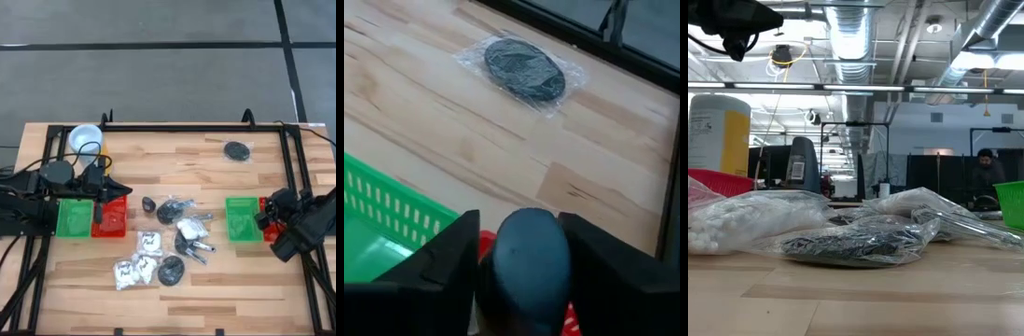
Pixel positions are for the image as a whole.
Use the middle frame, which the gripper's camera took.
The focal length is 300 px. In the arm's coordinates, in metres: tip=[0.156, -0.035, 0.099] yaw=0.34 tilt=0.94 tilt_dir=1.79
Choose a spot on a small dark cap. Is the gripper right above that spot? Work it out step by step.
Small dark cap: at (532, 251)
Going straight down, the gripper lands at: (478, 289)
Offset right in the picture ~ -0.003 m
Offset up in the picture ~ -0.018 m (measured parallel to the ground, though from here the point appears above the landing spot)
Picture right, in the arm's axes = (cos(yaw), sin(yaw)) = (cos(0.34), sin(0.34)) = (0.943, 0.333)
Picture up, in the arm's axes = (-sin(yaw), cos(yaw)) = (-0.333, 0.943)
Move = offset right * picture right + offset up * picture up = -0.003 * (0.943, 0.333) + (-0.018) * (-0.333, 0.943) = (0.003, -0.018) m
Goal = tip + move = (0.156, -0.035) + (0.003, -0.018) = (0.159, -0.053) m
Length of the move = sqrt(0.003**2 + (-0.018)**2) = 0.018 m
Lined up (within 0.02 m)? 0.018 < 0.02, so yes
